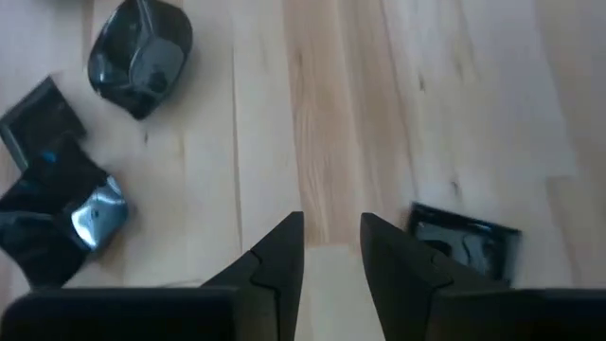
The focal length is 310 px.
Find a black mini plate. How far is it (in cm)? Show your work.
Pixel: (142, 47)
Edge pixels: (99, 34), (179, 74)
Size in the image = √((179 - 99)² + (74 - 34)²) = 89 px
Actual size ≈ 6.9 cm
Distance = focal length · actual size / size in the image = 310 · 6.9 / 89 = 24.0 cm
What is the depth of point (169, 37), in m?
0.248
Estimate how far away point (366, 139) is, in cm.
21.4
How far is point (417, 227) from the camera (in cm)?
19.2
